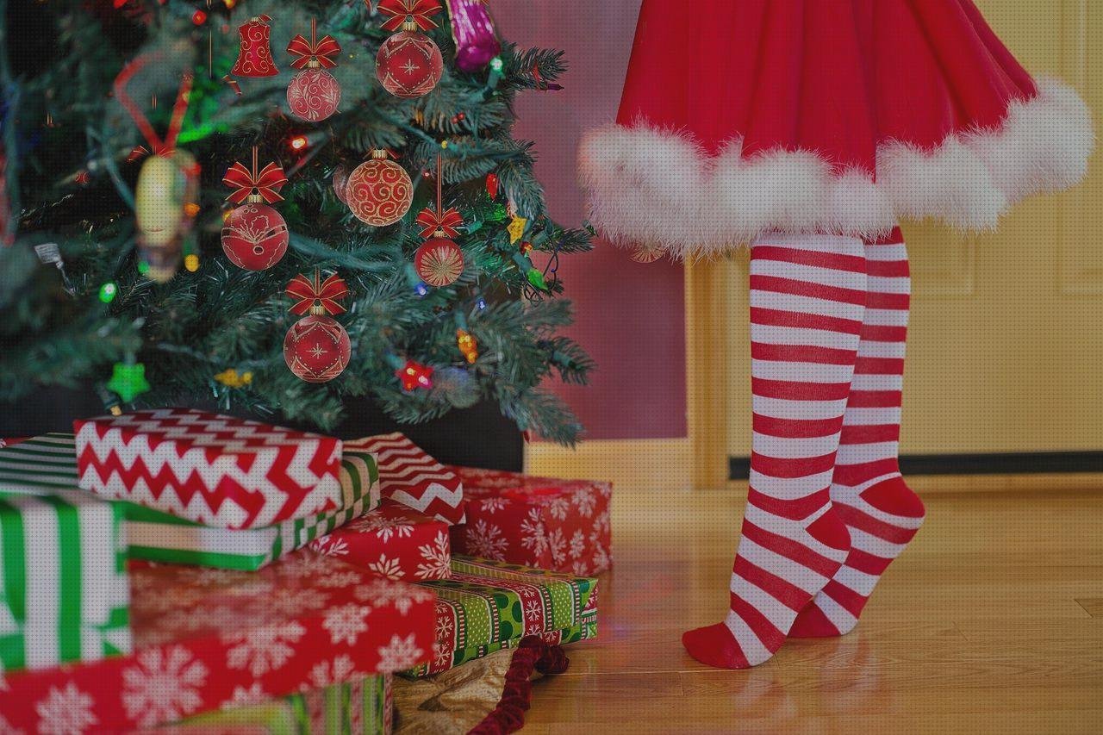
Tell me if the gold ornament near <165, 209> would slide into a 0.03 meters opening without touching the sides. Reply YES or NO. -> NO
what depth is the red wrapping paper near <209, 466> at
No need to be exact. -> 1.3 meters
